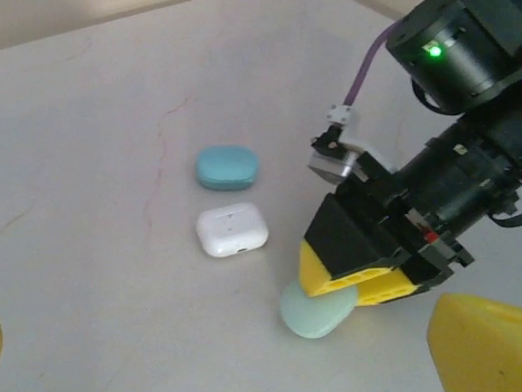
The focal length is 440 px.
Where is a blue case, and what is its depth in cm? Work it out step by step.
Pixel: (227, 168)
Edge pixels: (196, 168), (258, 168)
Apparent size = 258 - 196 = 62 px
Actual size ≈ 5.8 cm
Depth = focal length * actual size / apparent size = 440 * 5.8 / 62 = 41.2 cm
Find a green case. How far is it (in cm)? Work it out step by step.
Pixel: (318, 308)
Edge pixels: (279, 308), (348, 313)
Apparent size = sqrt((348 - 279)^2 + (313 - 308)^2) = 69 px
Actual size ≈ 4.9 cm
Depth = focal length * actual size / apparent size = 440 * 4.9 / 69 = 31.2 cm
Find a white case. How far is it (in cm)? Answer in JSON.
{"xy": [231, 229], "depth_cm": 36.6}
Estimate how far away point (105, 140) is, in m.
0.46
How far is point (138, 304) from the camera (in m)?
0.33
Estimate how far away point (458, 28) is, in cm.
24.8
